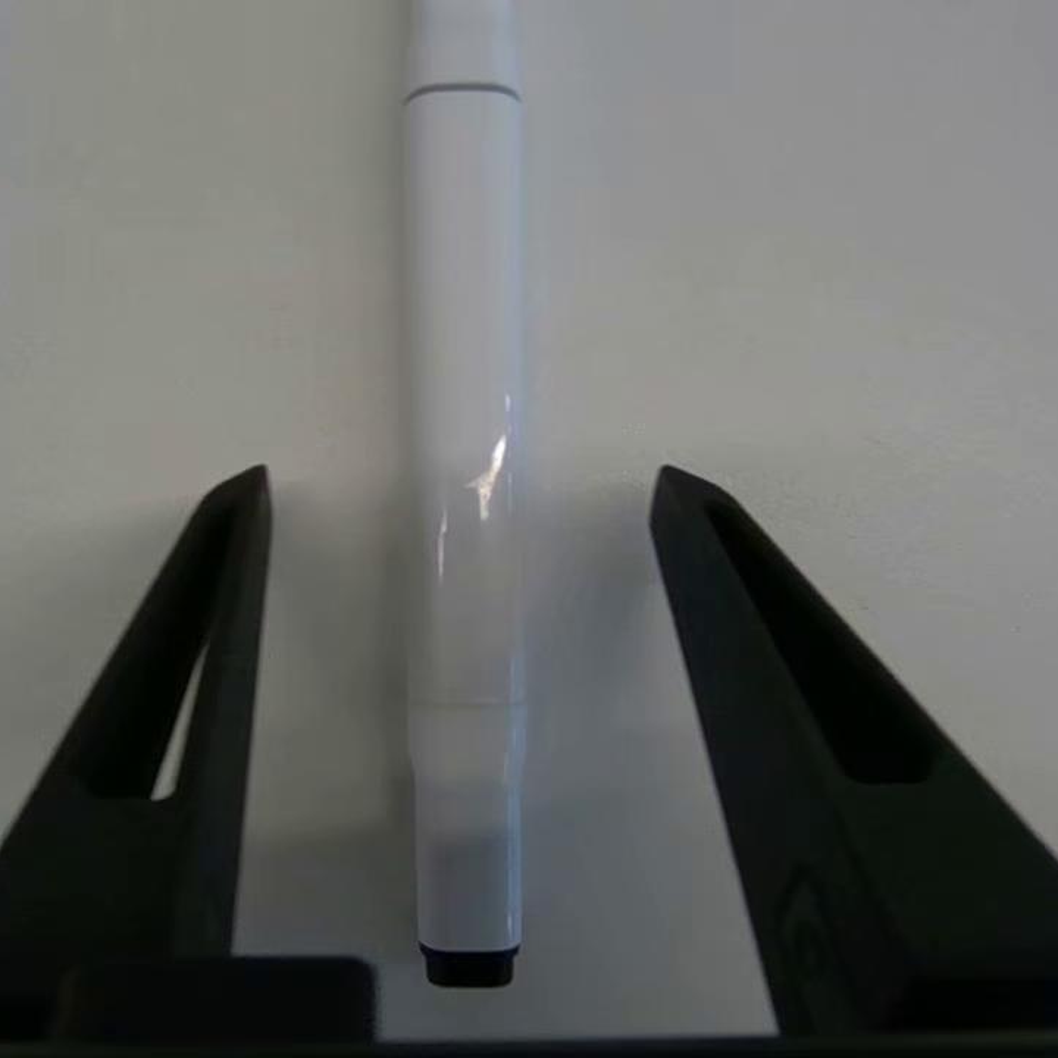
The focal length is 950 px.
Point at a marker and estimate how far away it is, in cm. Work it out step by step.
Pixel: (462, 56)
Edges: (419, 493), (513, 493)
Apparent span = 513 - 419 = 94 px
True span: about 1.3 cm
Distance from the camera = focal length * true span / apparent span = 950 * 1.3 / 94 = 13.1 cm
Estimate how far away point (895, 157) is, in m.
0.15
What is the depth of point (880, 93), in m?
0.15
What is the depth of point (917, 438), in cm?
14.4
